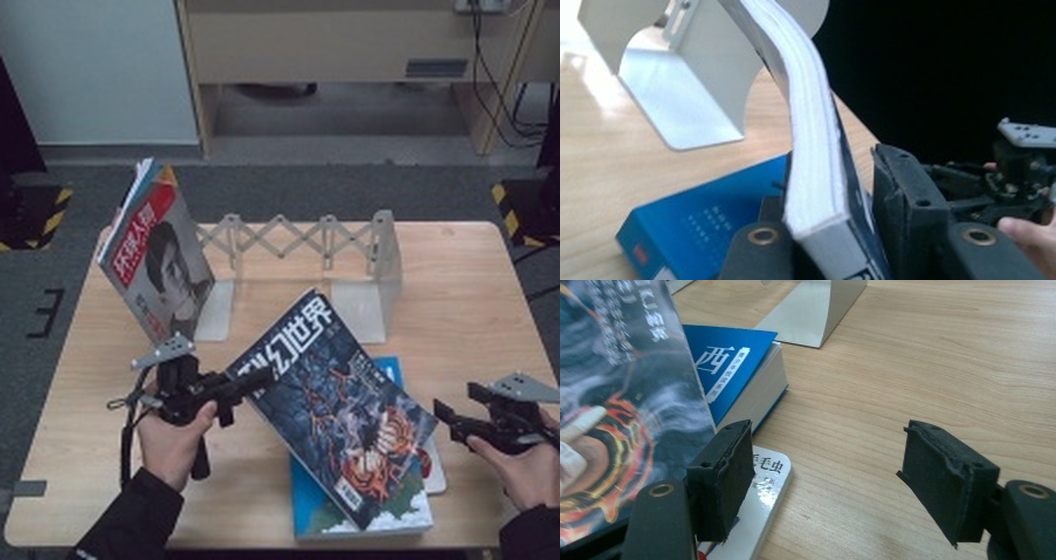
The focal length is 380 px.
Query: How far does the camera sit from the point at (832,270)?
Options: 2.4 inches | 4.5 inches | 1.3 inches
Result: 2.4 inches
Query: I'd like the distance from the camera to the point at (669,244).
Options: 77.6 inches | 7.8 inches | 36.0 inches | 16.7 inches
Result: 7.8 inches
Query: Depth reading at the point at (1044,182)?
Options: 29.9 inches | 45.6 inches | 12.8 inches | 19.6 inches
Result: 12.8 inches
